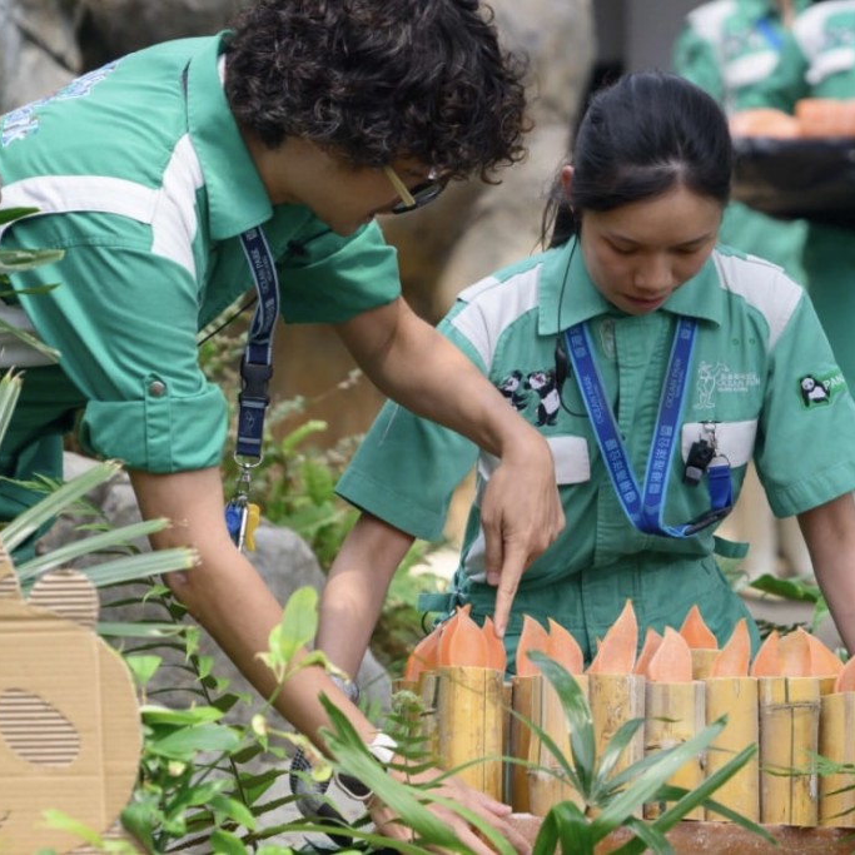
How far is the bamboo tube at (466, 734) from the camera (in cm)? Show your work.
Edge pixels: (477, 667), (477, 791)
True size: about 15.6 cm
Size in pixels = 791 - 667 = 124 px
Focal length: about 3770 px
Distance from the camera = focal length * true size / size in pixels = 3770 * 15.6 / 124 = 474.3 cm
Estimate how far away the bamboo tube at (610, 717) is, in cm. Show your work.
Edge pixels: (612, 674), (612, 775)
True size: about 12.4 cm
Size in pixels = 775 - 674 = 101 px
Distance from the camera = focal length * true size / size in pixels = 3770 * 12.4 / 101 = 462.9 cm
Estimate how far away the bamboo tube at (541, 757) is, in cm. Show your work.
Edge pixels: (543, 675), (542, 816)
True size: about 17.7 cm
Size in pixels = sqrt((543 - 542)^2 + (816 - 675)^2) = 141 px
Distance from the camera = focal length * true size / size in pixels = 3770 * 17.7 / 141 = 473.3 cm
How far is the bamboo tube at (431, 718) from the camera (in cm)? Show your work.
Edge pixels: (433, 670), (433, 756)
True size: about 11.0 cm
Size in pixels = 756 - 670 = 86 px
Distance from the camera = focal length * true size / size in pixels = 3770 * 11.0 / 86 = 482.2 cm
